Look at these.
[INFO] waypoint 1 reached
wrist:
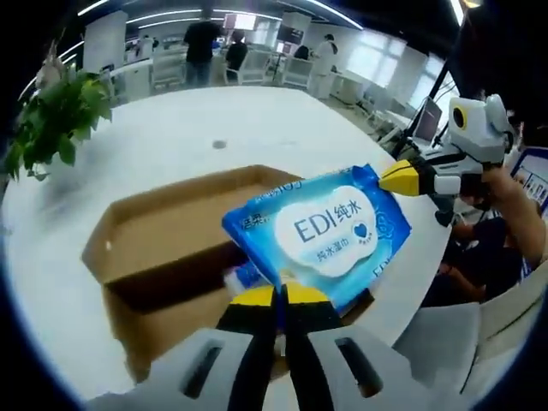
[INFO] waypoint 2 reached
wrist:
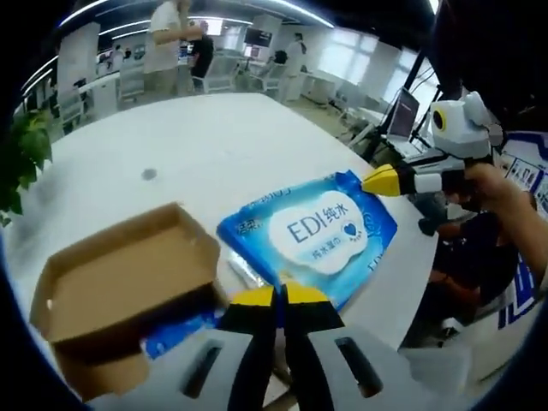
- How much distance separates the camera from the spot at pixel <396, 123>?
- Measured from the camera, the spot at pixel <396, 123> is 608 millimeters away.
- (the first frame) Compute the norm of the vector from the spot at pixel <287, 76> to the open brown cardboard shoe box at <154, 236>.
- The 3D distance between the spot at pixel <287, 76> and the open brown cardboard shoe box at <154, 236> comes to 3396 millimeters.
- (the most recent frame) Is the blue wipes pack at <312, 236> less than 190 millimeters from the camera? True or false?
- true
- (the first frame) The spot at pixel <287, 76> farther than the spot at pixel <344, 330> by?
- Subtracting the depth of the spot at pixel <344, 330> from that of the spot at pixel <287, 76> gives 2604 millimeters.
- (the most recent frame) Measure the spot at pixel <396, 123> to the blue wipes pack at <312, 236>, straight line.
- As the crow flies, the spot at pixel <396, 123> to the blue wipes pack at <312, 236> is 760 millimeters.
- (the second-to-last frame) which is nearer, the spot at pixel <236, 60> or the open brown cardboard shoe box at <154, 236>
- Looking at the spot at pixel <236, 60> and the open brown cardboard shoe box at <154, 236>, what sits nearer the lens is the open brown cardboard shoe box at <154, 236>.
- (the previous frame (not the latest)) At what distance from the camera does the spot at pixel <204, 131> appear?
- Measured from the camera, the spot at pixel <204, 131> is 473 millimeters away.
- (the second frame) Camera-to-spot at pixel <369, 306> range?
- Relative to the camera, the spot at pixel <369, 306> sits at a depth of 259 millimeters.
